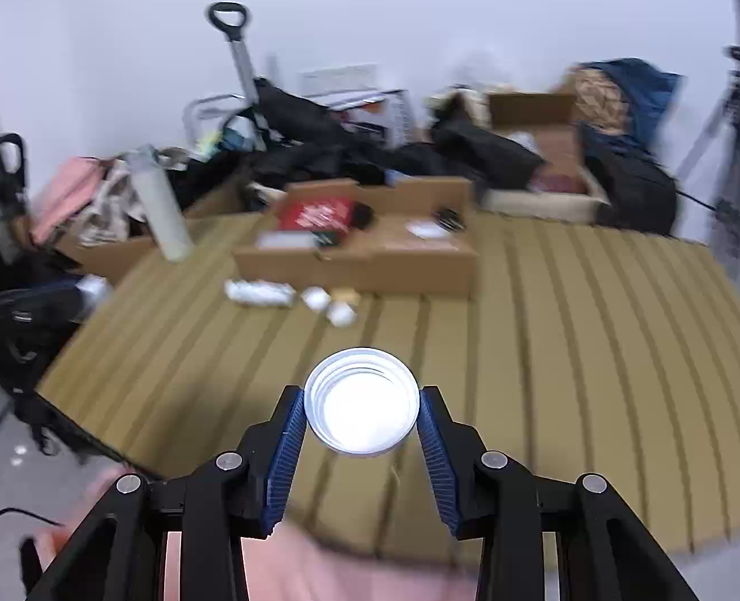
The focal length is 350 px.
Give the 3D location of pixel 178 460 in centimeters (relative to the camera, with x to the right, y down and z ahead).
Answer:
(-19.0, 16.0, 28.2)

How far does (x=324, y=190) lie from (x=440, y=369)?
374 millimetres

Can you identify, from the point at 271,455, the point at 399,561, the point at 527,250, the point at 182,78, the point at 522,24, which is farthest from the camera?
the point at 182,78

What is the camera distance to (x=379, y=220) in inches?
22.35

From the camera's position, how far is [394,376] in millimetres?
112

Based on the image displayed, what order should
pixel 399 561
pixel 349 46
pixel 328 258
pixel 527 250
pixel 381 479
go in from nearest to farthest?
pixel 399 561 → pixel 381 479 → pixel 328 258 → pixel 527 250 → pixel 349 46

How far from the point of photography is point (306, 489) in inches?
10.26

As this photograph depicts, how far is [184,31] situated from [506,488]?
1414mm

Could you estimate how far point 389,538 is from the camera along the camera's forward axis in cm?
22.2

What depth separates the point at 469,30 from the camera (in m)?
0.73

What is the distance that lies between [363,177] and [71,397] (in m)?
0.69

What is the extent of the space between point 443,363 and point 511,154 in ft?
1.23

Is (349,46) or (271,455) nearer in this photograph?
(271,455)

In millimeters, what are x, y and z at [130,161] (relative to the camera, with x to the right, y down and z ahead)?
(-397, -234, 445)

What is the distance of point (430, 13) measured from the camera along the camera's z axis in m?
0.72

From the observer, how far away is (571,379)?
30.6 cm

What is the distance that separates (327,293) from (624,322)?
1.247 feet

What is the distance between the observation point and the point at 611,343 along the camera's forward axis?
32.8 cm

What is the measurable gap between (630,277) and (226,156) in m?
0.92

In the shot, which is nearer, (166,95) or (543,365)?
(543,365)

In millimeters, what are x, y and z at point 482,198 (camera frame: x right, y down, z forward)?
(195, -176, 566)

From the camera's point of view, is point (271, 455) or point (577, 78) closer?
point (271, 455)

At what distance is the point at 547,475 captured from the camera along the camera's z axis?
0.24 metres
